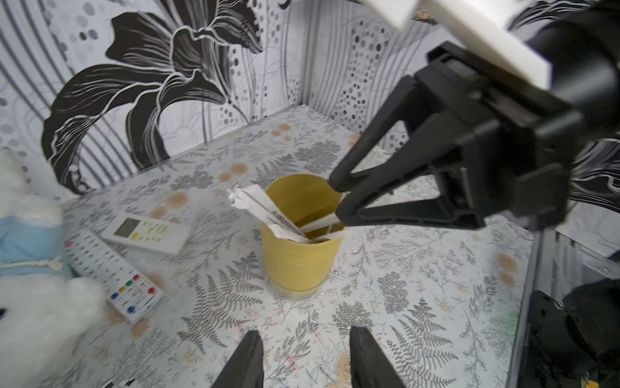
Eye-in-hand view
Q1. Which object, pixel (144, 379) or pixel (560, 165), has more distance to the camera?
A1. pixel (144, 379)

Q2. Give the 3D distance separating pixel (70, 271) and pixel (560, 165).
A2. 481mm

Q3. Where along the depth axis is pixel (333, 331), counting from the camera?
A3. 358mm

Q4. Could you estimate how far pixel (252, 58) is from the camera?
A4. 639mm

Q5. Find the real distance, not the image one, between pixel (333, 331) and pixel (144, 379).
A5. 248mm

Q6. How far back from the lens is pixel (272, 272)?
A6. 332mm

Q7. What distance separates pixel (422, 375) from the camera?
A7. 338mm

Q8. Give me the range from the camera to pixel (70, 271).
A8. 315mm

